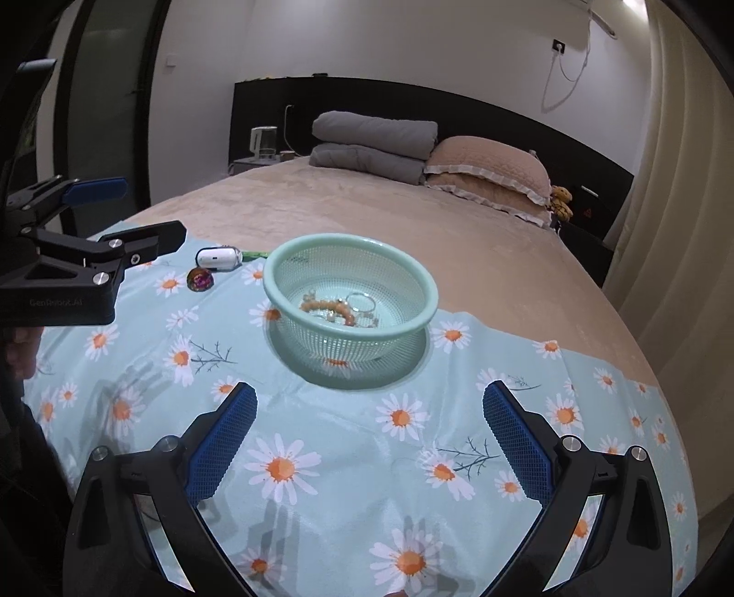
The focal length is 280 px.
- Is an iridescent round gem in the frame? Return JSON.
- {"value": true}
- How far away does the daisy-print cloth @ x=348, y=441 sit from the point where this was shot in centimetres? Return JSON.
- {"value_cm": 24.5}
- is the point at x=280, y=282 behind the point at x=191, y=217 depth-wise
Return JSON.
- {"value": false}
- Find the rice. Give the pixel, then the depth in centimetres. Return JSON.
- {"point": null, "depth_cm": null}
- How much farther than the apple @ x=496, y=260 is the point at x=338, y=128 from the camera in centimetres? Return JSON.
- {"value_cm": null}
